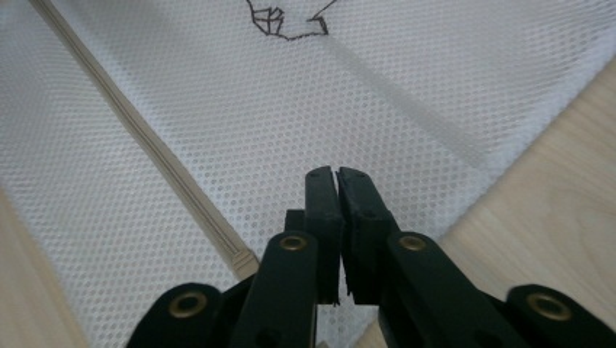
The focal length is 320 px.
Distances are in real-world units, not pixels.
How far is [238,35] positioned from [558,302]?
196 mm

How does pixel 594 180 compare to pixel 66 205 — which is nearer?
pixel 594 180

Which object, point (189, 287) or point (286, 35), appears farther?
point (286, 35)

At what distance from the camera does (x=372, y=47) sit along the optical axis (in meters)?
0.181

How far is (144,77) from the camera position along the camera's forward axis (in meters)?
0.194

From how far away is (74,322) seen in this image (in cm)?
15.5

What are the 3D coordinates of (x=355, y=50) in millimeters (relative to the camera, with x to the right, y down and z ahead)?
(27, -71, 181)

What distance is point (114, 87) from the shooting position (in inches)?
7.66

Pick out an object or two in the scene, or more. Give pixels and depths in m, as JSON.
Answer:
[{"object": "tan zipper", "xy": [146, 145], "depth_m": 0.179}]

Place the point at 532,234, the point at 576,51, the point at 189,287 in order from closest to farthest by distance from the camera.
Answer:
the point at 189,287 < the point at 532,234 < the point at 576,51

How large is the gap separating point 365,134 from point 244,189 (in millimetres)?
69

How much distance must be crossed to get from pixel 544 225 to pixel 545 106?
6.2 centimetres

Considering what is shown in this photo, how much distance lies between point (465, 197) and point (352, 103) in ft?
0.243

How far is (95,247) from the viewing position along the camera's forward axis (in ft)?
0.542

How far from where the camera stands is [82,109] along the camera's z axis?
0.632 ft

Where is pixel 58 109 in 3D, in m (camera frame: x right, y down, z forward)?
(-0.155, -0.040, 0.195)

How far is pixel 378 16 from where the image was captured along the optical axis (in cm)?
18.7

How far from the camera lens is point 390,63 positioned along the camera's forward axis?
176mm
